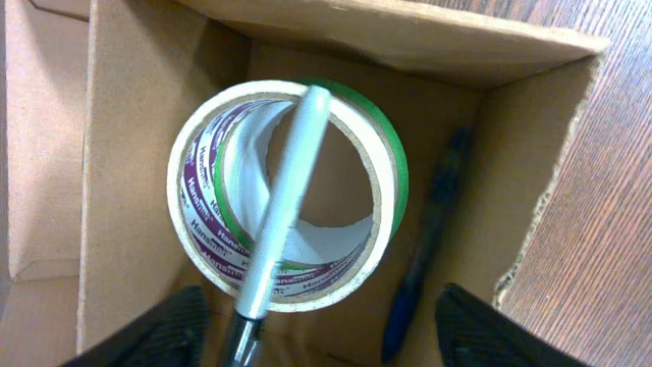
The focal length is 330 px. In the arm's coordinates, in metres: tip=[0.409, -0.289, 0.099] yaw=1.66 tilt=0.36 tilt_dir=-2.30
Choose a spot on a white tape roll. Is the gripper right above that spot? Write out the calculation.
White tape roll: pixel (218, 182)
Spot straight below the gripper: (345, 258)
Error right in the picture: about -0.061 m
Error up in the picture: about 0.023 m
Picture right, in the arm's axes = (cos(yaw), sin(yaw)) = (cos(1.66), sin(1.66)) = (-0.089, 0.996)
Picture up, in the arm's axes = (-sin(yaw), cos(yaw)) = (-0.996, -0.089)
Move = error right * picture right + error up * picture up = -0.061 * (-0.089, 0.996) + 0.023 * (-0.996, -0.089) = (-0.017, -0.063) m
Target = tip + move = (0.409, -0.289) + (-0.017, -0.063) = (0.392, -0.352) m
Distance to move = sqrt((-0.017)^2 + (-0.063)^2) = 0.065 m
Lined up (within 0.02 m)? 0.065 >= 0.02, so no
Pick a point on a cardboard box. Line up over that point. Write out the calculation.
Cardboard box: pixel (166, 60)
Spot straight below the gripper: (345, 258)
Error right in the picture: about -0.072 m
Error up in the picture: about 0.074 m
Picture right, in the arm's axes = (cos(yaw), sin(yaw)) = (cos(1.66), sin(1.66)) = (-0.089, 0.996)
Picture up, in the arm's axes = (-sin(yaw), cos(yaw)) = (-0.996, -0.089)
Move = error right * picture right + error up * picture up = -0.072 * (-0.089, 0.996) + 0.074 * (-0.996, -0.089) = (-0.067, -0.078) m
Target = tip + move = (0.409, -0.289) + (-0.067, -0.078) = (0.342, -0.367) m
Distance to move = sqrt((-0.067)^2 + (-0.078)^2) = 0.103 m
Lined up before the move (within 0.02 m)? 0.103 >= 0.02, so no
